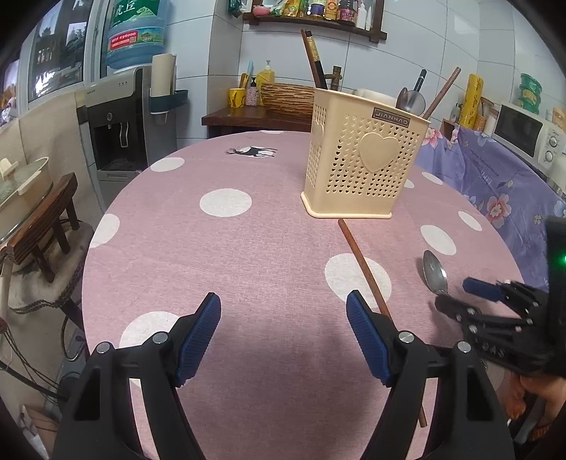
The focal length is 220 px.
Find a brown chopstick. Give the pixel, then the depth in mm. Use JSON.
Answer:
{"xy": [367, 270], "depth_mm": 211}

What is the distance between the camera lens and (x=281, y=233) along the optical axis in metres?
0.244

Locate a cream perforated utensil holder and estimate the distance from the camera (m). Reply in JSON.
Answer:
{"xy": [364, 166], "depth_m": 0.232}

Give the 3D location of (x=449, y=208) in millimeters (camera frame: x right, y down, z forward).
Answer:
(359, -63, 366)

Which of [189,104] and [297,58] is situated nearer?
[189,104]

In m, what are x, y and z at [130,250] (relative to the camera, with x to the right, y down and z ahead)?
(-0.169, 0.015, 0.195)

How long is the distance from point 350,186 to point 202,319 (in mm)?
225

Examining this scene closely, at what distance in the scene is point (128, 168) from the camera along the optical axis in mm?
691

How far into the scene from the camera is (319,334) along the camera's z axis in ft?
0.514

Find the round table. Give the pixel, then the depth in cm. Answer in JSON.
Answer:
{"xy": [219, 255], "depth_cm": 20.9}

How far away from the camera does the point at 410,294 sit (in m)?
0.193

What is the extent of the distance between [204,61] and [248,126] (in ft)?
1.219

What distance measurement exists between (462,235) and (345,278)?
0.281m

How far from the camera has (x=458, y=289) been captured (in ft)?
0.657

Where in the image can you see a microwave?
[527,131]

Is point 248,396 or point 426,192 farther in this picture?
point 426,192

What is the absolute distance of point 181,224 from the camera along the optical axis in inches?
9.35

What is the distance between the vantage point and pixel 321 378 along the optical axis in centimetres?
13.0

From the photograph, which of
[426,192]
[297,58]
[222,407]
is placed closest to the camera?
[222,407]

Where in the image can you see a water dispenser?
(117, 120)

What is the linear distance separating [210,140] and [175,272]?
1.361ft

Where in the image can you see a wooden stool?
[39, 226]

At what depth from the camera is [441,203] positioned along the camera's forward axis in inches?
14.81
